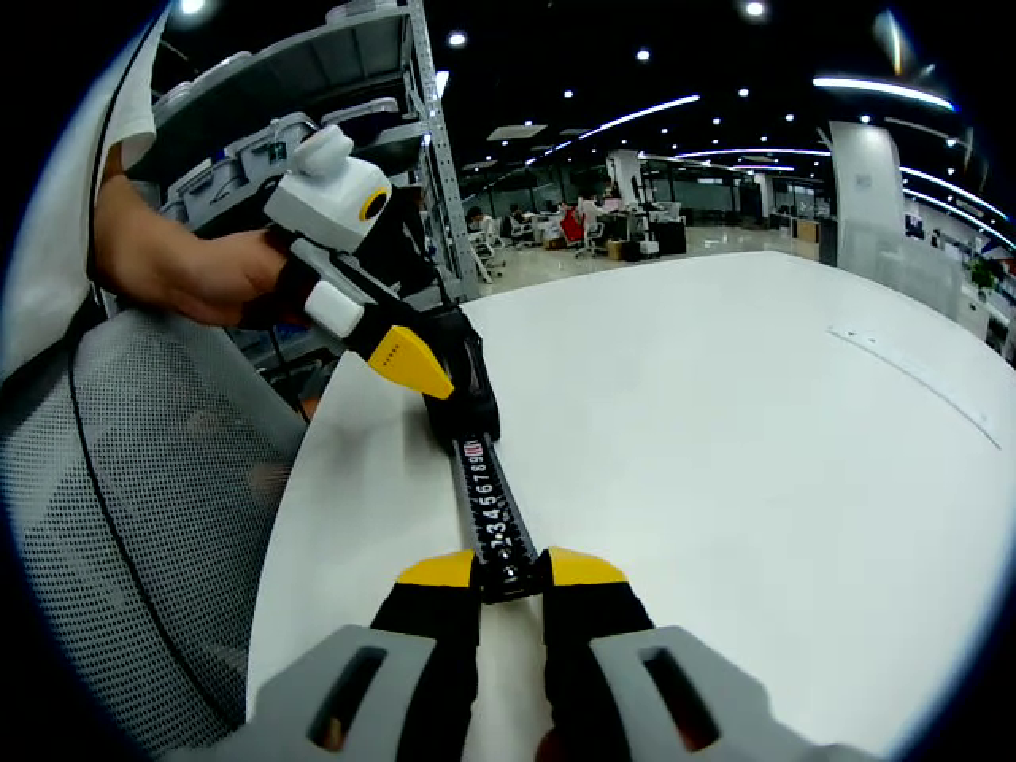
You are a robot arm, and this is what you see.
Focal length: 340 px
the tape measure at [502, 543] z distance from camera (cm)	12.4
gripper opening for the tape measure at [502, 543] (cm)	2.3
